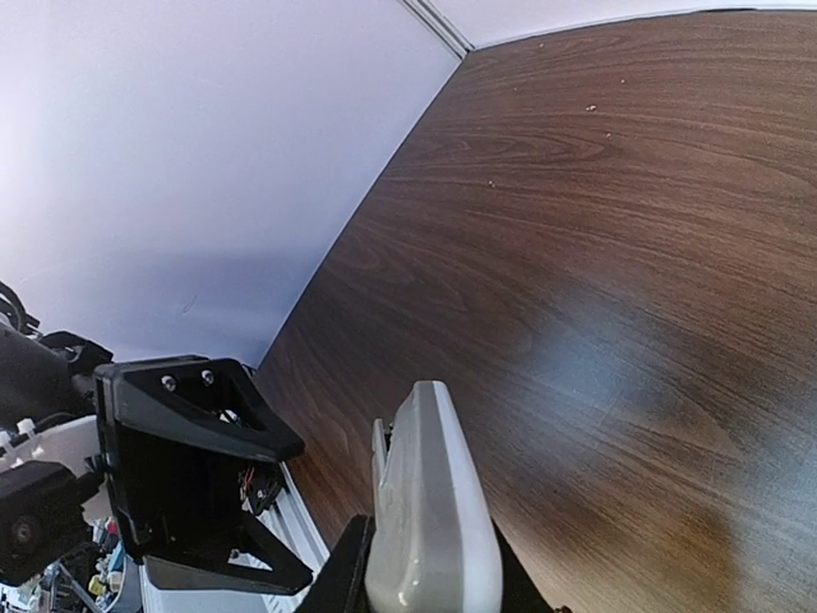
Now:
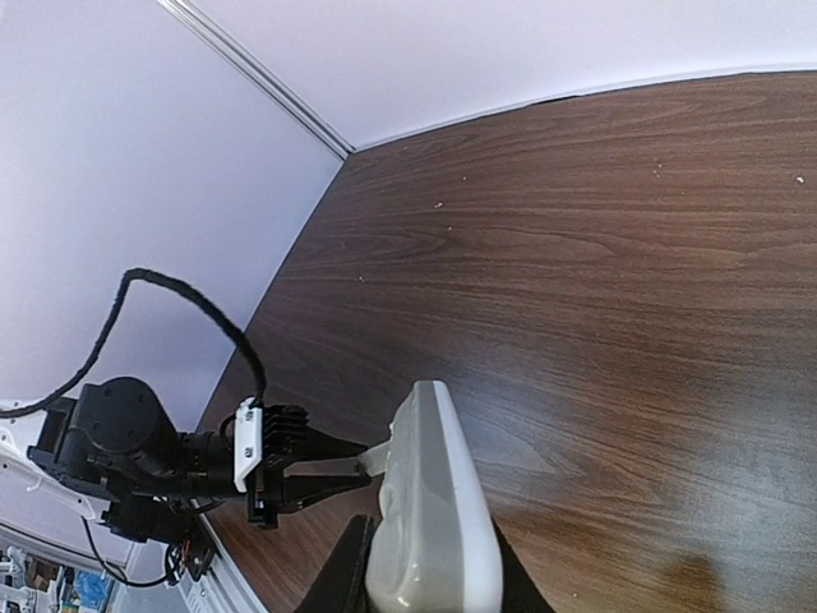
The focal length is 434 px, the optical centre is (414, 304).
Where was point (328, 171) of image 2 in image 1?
[443, 69]
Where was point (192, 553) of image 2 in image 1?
[255, 483]
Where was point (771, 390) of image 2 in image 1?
out of view
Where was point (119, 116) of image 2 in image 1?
out of view
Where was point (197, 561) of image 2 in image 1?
[260, 494]
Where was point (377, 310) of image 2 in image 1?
[513, 222]
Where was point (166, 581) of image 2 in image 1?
hidden
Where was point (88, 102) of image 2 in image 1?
out of view
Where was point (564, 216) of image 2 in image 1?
[756, 139]
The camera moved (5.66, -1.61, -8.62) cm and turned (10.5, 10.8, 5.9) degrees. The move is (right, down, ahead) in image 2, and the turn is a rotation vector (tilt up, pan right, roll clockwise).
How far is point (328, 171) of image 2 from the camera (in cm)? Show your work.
Same point in image 1: (443, 69)
Lens distortion: too large to triangulate
Depth ≈ 89.9 cm
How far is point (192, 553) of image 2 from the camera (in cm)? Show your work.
Same point in image 1: (255, 483)
Lens distortion: too large to triangulate
Depth ≈ 48.8 cm
